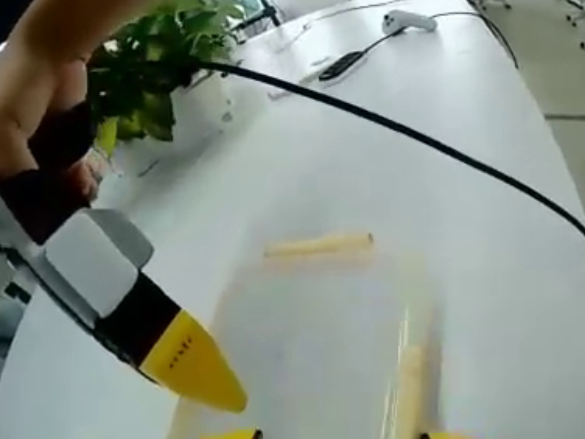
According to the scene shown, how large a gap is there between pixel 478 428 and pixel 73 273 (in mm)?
198

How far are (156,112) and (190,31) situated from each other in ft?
0.495

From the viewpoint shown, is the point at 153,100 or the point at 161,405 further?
the point at 153,100

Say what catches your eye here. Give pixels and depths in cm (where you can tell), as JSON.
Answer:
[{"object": "potted plant", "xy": [154, 53], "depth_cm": 46.7}, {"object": "black cable", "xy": [441, 148]}, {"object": "white table", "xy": [473, 100], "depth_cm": 33.3}, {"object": "clear plastic food container", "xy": [318, 397]}]

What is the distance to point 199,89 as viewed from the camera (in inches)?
20.85

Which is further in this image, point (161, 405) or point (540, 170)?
point (161, 405)

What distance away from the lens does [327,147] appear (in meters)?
0.390

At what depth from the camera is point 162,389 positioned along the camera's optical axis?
0.258 metres

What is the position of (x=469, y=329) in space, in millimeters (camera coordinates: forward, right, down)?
(170, 106, 64)

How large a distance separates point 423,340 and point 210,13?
57.4 cm

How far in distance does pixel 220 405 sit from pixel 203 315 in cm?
18.9

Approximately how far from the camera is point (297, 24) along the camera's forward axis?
134.9 cm

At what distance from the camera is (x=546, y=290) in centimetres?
15.8

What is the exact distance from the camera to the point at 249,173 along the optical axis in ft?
1.431

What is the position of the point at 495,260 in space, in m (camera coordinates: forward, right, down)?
(0.191, 0.136, 0.023)

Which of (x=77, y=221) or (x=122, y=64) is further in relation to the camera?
(x=122, y=64)

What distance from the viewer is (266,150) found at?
0.463 meters

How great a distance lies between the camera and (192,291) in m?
0.327
